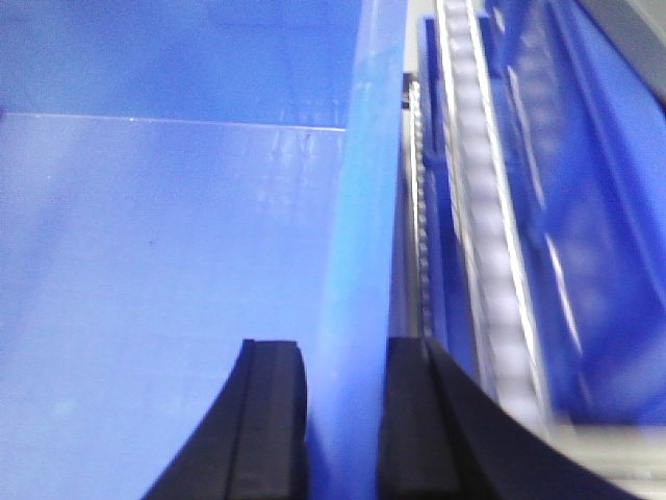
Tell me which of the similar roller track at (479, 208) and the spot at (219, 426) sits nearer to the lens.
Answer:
the spot at (219, 426)
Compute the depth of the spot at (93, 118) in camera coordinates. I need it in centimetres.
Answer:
roughly 38.4 centimetres
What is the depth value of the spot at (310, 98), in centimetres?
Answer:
roughly 33.6 centimetres
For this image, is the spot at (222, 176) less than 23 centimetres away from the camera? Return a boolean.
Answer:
false
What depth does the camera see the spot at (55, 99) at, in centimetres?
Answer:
roughly 37.6 centimetres
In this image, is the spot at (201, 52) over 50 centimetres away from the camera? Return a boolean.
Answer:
false
